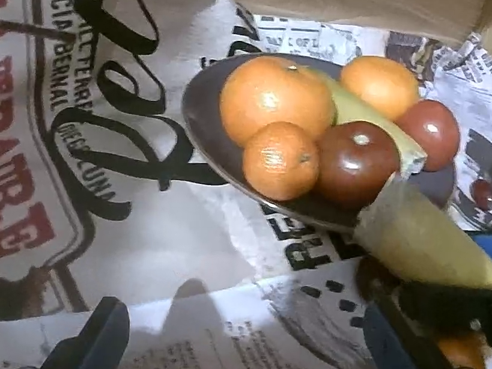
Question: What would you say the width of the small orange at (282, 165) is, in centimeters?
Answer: 3.4

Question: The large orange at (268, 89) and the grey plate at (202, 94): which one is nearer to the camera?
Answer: large orange

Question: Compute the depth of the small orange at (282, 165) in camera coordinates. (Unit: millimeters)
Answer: 162

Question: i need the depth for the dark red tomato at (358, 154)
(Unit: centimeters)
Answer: 17.5

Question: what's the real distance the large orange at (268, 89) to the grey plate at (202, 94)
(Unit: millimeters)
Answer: 68

